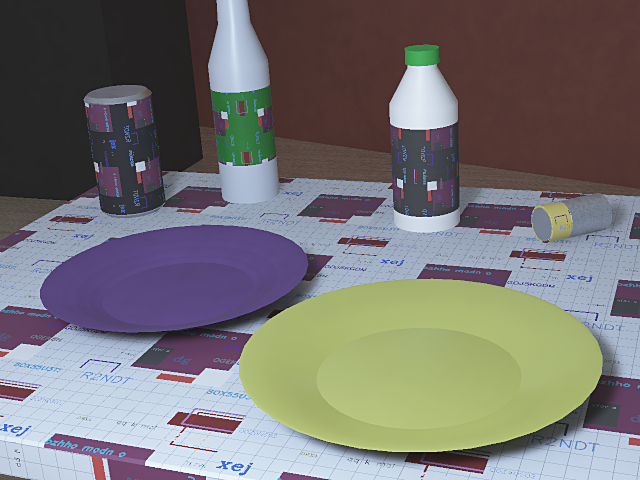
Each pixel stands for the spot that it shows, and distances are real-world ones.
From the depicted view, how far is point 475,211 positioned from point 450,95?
12.7 centimetres

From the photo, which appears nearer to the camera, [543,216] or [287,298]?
[287,298]

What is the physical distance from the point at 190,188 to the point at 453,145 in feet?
1.05

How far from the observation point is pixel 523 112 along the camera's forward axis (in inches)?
144.74

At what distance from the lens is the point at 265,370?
64.4cm

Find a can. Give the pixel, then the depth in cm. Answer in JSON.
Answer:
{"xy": [125, 150], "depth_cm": 96.1}

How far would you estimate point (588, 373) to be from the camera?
1.989 ft

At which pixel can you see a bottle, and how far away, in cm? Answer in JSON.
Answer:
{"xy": [424, 146], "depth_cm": 86.8}

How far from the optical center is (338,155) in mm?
4135

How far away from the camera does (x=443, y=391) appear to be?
24.68 inches

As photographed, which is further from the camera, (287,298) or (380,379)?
(287,298)

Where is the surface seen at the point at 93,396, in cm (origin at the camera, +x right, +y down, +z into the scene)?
(-15.1, 10.4, 65.9)

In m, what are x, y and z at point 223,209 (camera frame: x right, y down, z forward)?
(-0.097, -0.031, 0.995)

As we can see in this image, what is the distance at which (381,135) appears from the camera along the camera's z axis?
13.483 ft

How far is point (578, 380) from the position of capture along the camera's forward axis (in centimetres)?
60.3

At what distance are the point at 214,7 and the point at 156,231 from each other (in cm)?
371.5

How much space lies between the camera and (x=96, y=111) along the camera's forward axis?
0.95 metres

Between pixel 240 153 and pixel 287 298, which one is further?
pixel 240 153

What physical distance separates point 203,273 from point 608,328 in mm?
332
